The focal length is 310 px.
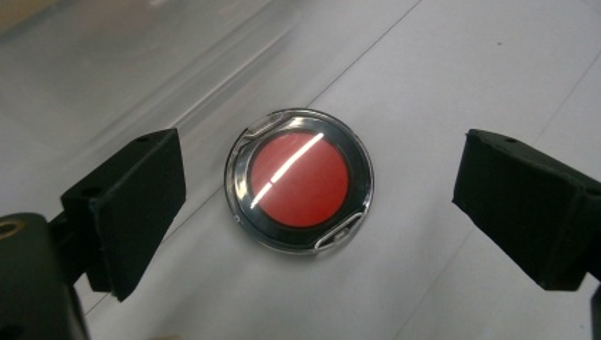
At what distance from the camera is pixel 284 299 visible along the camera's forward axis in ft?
0.40

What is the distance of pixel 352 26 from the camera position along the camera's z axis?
16.1 cm

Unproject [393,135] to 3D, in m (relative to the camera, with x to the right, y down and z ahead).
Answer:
(0.044, -0.017, 0.145)

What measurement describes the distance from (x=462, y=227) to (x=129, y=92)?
162mm

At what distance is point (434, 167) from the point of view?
14.2 centimetres

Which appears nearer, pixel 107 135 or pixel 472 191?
pixel 472 191

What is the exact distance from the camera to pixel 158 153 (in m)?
0.08

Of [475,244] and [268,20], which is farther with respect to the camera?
[268,20]

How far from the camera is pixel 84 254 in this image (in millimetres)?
63

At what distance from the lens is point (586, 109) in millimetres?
160

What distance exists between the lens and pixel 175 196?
0.09 m

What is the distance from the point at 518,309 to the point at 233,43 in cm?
17.5

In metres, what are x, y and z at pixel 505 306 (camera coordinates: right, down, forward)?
(0.085, 0.057, 0.127)

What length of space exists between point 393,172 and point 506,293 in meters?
0.07

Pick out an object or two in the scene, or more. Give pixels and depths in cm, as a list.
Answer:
- round red-lidded case (299,179): 12.8 cm

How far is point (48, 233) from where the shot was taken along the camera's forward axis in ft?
0.19

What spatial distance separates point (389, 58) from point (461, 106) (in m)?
0.04

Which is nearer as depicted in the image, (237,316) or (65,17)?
(237,316)
